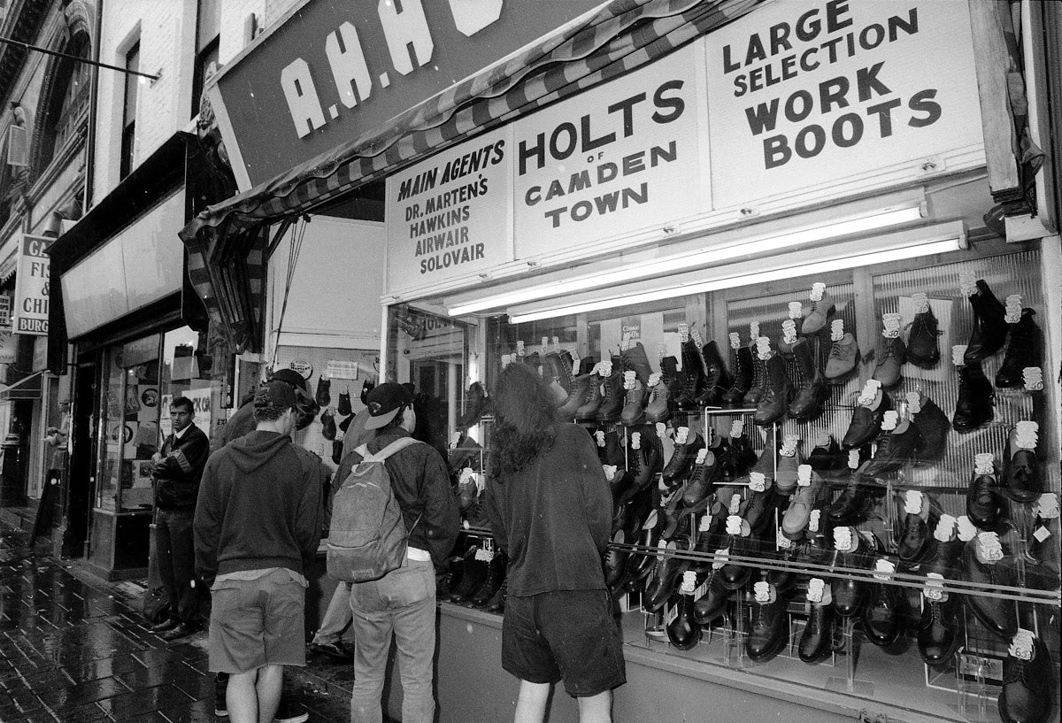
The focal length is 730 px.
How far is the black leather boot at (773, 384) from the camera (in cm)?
336.3
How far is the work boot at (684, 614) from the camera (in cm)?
327.7
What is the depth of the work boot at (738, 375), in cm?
355.9
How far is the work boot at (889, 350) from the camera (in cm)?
311.5
